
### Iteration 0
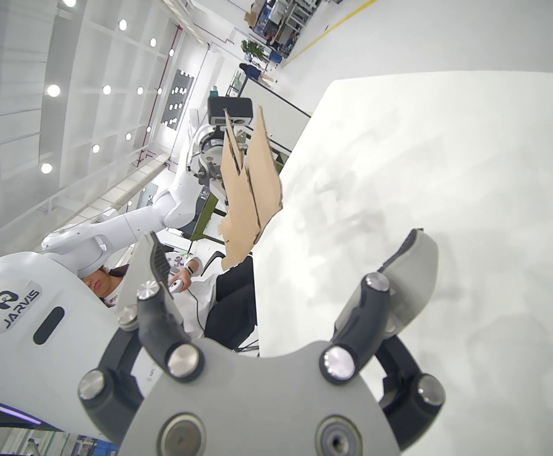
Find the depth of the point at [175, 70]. 5.84m.
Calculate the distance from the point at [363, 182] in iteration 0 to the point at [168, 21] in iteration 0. 7.91m.

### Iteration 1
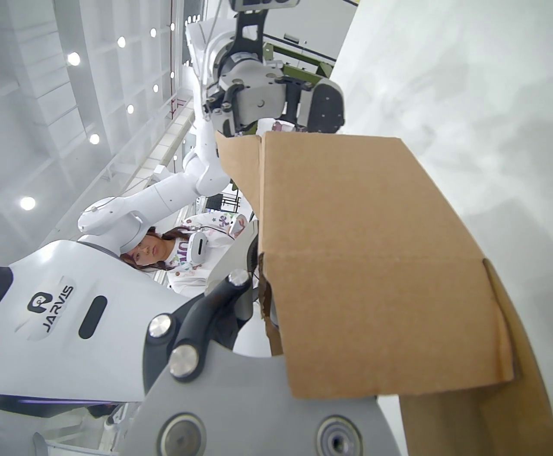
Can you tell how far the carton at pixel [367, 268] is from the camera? 0.07m.
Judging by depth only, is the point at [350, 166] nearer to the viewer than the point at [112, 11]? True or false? True.
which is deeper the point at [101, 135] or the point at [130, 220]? The point at [101, 135].
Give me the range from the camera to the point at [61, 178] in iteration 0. 4.34m.

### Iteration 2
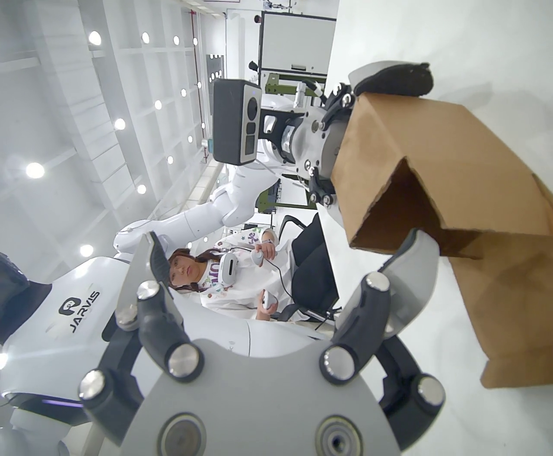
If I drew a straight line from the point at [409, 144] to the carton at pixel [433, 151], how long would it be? 0.01m.
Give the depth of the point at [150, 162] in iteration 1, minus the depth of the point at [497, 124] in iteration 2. 5.51m.
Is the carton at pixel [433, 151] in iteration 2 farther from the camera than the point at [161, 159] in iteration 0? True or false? False.
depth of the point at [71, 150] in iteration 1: 3.87m.
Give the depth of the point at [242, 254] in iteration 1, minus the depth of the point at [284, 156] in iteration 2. -0.16m.
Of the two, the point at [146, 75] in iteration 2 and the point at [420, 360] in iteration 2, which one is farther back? The point at [146, 75] in iteration 2.
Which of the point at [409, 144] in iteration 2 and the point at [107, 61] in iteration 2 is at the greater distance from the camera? The point at [107, 61] in iteration 2.
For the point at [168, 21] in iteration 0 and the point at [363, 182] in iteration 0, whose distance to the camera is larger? The point at [168, 21] in iteration 0.
